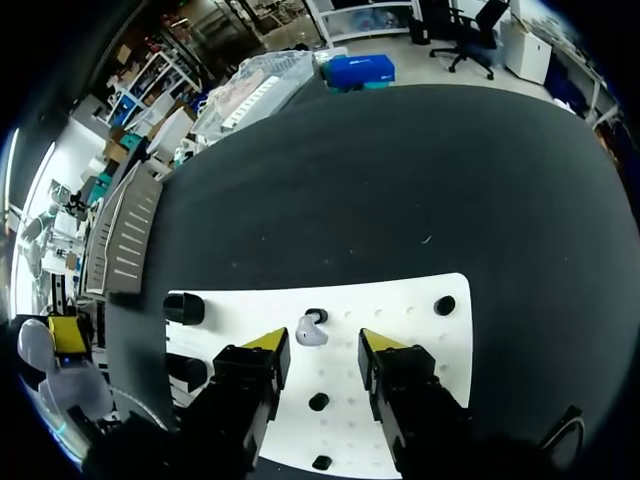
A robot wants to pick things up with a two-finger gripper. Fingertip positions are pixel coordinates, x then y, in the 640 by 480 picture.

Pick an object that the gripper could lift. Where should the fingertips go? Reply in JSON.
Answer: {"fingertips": [[202, 284], [209, 334]]}

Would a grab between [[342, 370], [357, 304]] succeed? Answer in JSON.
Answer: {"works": false, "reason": "slips"}

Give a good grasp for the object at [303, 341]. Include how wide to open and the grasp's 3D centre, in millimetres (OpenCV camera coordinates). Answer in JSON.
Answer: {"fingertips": [[286, 354], [361, 300]], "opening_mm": 62, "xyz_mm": [-2, 50, 126]}

